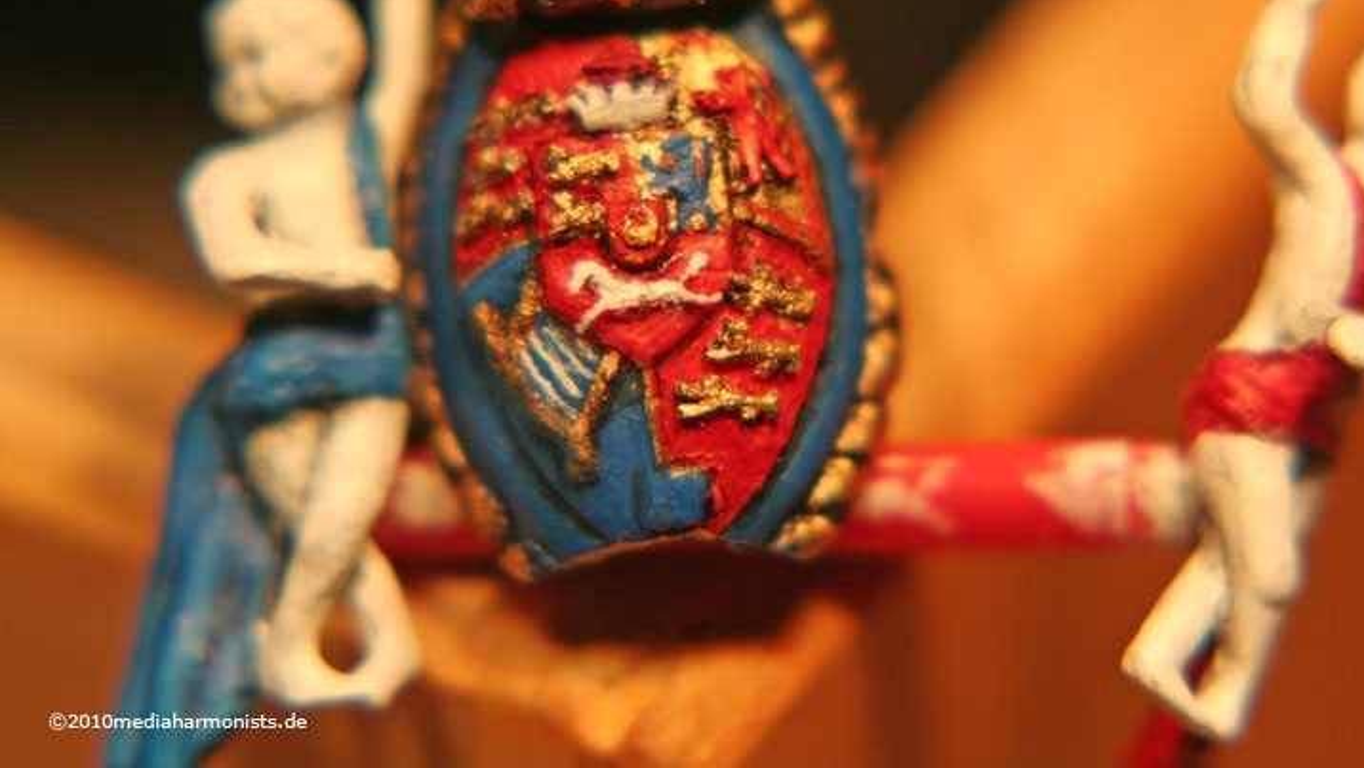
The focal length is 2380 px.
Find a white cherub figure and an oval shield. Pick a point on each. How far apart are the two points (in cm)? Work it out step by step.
White cherub figure: pixel (1317, 326), depth ≈ 8.2 cm
Oval shield: pixel (642, 286), depth ≈ 8.0 cm
Gap across the image ≈ 2.3 cm
Depth gap = 8.2 - 8.0 = 0.2 cm
Total distance = √(gap across the image² + depth gap²) = √(2.3² + 0.2²) = 2.3 cm
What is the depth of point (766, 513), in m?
0.082
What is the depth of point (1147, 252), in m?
0.113
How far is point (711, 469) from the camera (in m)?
0.080
